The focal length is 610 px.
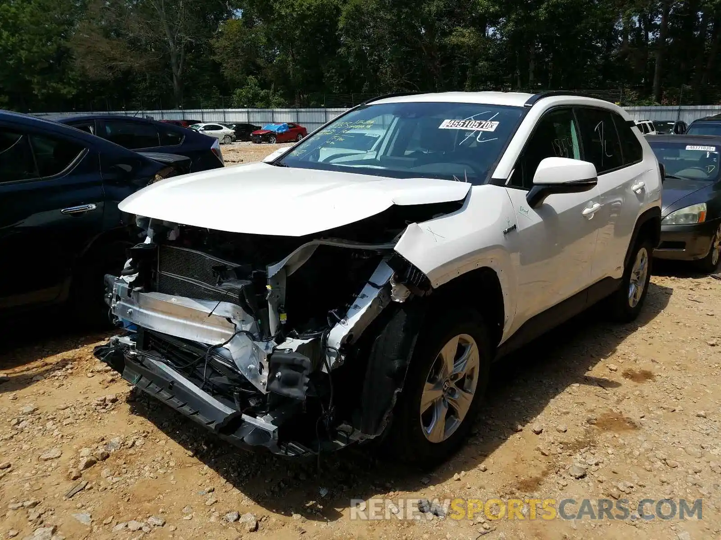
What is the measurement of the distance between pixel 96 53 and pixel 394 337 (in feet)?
199

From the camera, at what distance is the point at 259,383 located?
8.70 ft

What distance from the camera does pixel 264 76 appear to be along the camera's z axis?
2153 inches

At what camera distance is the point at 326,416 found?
2.67m

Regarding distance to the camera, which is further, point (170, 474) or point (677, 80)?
point (677, 80)

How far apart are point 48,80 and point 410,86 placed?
34392mm

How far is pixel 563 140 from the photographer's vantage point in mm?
4129

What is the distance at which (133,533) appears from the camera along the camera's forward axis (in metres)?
2.73

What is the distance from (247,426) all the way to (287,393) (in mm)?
300

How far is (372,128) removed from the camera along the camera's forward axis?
431cm

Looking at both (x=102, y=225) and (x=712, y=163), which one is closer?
(x=102, y=225)

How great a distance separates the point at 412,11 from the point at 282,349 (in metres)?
42.0

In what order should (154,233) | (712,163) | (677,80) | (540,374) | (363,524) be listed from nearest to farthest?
1. (363,524)
2. (154,233)
3. (540,374)
4. (712,163)
5. (677,80)

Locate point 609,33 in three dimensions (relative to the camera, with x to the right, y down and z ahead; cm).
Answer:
(1722, -1634, 4209)

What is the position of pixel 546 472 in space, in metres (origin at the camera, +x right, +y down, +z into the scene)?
(1.01, 1.10, 3.29)

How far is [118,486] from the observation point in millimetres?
3062

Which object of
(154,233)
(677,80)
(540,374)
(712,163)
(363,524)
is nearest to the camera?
(363,524)

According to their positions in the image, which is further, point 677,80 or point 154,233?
point 677,80

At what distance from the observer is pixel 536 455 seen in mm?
3445

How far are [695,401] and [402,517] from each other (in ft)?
8.14

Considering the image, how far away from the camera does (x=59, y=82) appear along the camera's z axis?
2244 inches

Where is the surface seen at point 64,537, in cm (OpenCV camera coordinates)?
(-132, 119, 270)

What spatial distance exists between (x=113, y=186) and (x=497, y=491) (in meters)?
3.69
